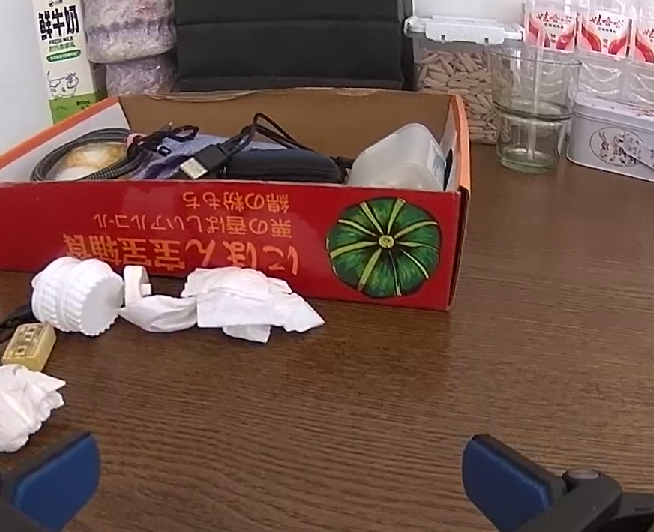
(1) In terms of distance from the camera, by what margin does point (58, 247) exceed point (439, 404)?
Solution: 3.6 inches
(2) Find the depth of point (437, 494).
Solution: 7.8 inches
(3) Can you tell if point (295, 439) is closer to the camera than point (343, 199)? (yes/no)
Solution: yes
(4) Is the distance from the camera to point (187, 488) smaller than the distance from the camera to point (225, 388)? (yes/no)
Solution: yes
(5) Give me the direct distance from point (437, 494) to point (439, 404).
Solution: 2.0 inches
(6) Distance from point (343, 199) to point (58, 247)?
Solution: 7.5 inches
